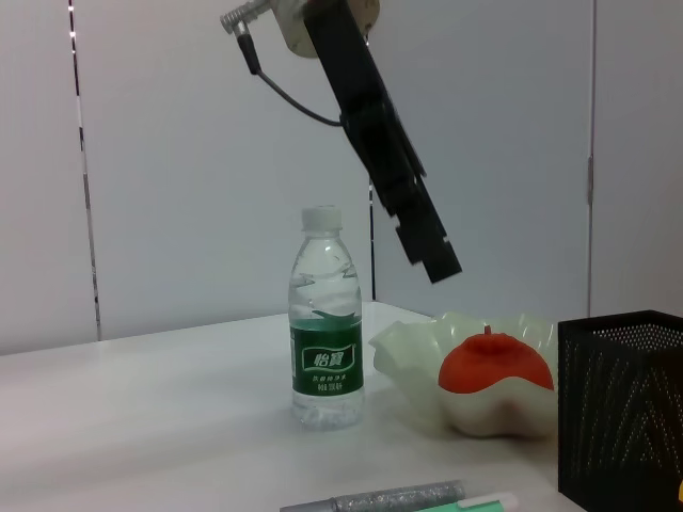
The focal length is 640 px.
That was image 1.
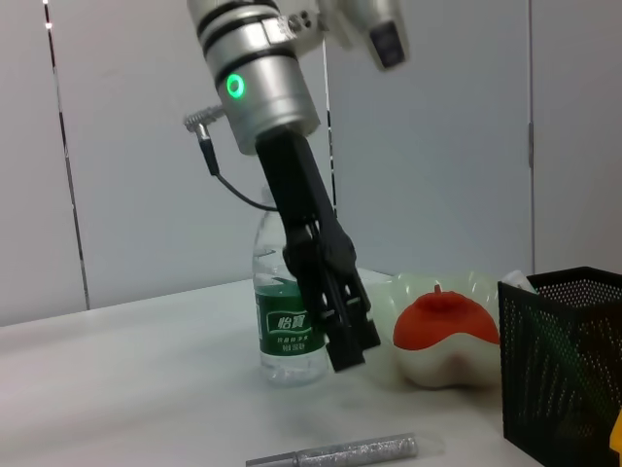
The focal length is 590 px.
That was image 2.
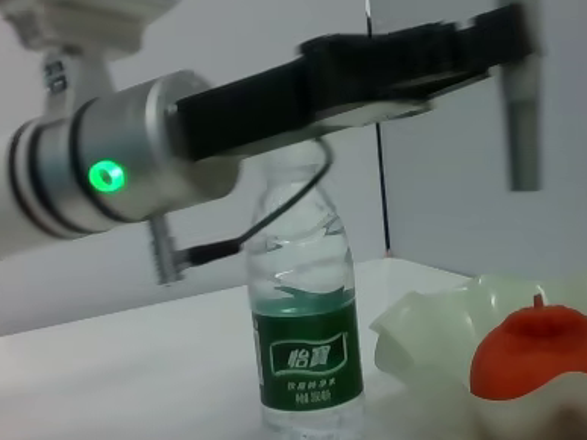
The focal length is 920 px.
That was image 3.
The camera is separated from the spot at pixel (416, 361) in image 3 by 0.532 m.
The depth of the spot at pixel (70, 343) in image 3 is 0.810 m.
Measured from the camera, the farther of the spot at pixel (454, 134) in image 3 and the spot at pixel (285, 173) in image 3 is the spot at pixel (454, 134) in image 3.
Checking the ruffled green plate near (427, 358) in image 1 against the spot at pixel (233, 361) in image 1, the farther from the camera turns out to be the spot at pixel (233, 361) in image 1.
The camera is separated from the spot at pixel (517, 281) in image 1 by 0.762 m.
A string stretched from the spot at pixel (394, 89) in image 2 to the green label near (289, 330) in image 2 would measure 0.458 m.
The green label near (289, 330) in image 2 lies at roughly 0.505 m from the camera.
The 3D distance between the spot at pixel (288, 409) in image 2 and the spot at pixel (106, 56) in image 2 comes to 0.589 m.
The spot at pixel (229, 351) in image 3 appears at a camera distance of 0.743 m.
